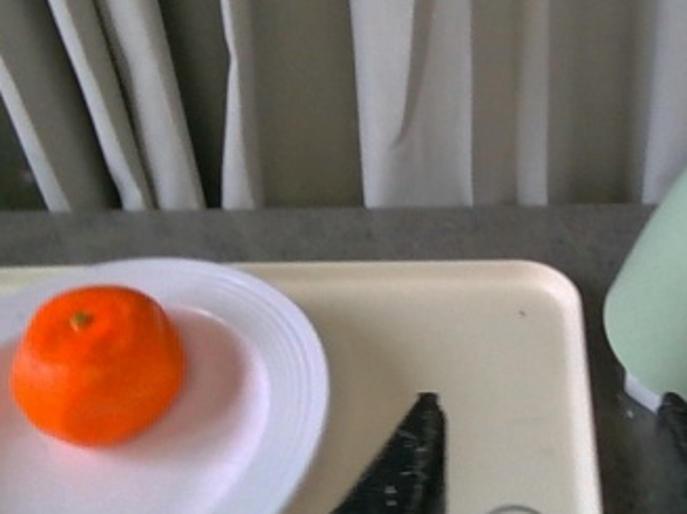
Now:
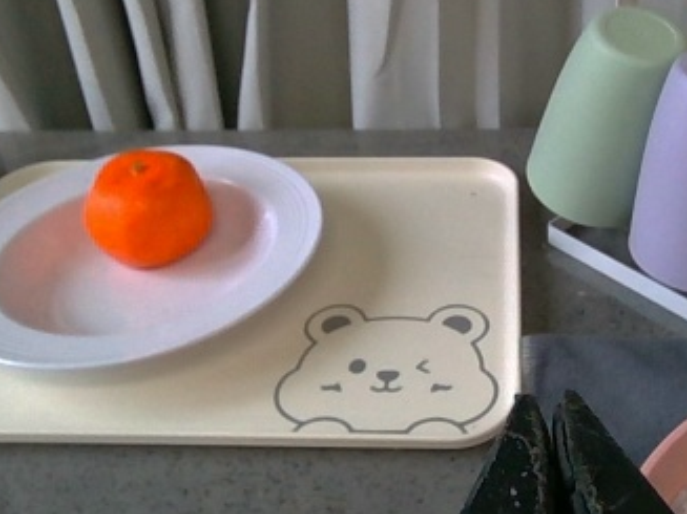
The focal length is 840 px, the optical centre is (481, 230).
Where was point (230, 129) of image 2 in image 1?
[213, 208]
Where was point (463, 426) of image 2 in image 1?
out of view
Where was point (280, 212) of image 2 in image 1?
[273, 363]
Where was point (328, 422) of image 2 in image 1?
out of view
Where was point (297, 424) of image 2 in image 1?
out of view
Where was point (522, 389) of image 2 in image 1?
out of view
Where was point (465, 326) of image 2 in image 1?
out of view
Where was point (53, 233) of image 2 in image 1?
out of view
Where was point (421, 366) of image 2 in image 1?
out of view
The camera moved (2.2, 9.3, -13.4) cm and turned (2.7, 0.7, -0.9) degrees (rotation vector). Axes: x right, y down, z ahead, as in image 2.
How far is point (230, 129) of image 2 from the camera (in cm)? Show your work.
Same point in image 1: (213, 208)
Lens distortion: small
Corrected for the turn = (213, 208) rotated by (-2.7, -0.7, 0.9) degrees = (202, 243)
Disparity in y = 243 - 129 = 114 px
Pixels from centre = 243 - 230 = 13 px
Depth = (focal length * move down - pixels from centre * move ahead) / disparity = (840 * 9.3 - 13 * (-13.4)) / 114 = (7812 - (-174.2)) / 114 = 7986.2 / 114 = 70.1 cm
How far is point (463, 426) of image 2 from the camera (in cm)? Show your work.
Same point in image 1: out of view, so can't triangulate
Depth by eye ≈ 40.9 cm
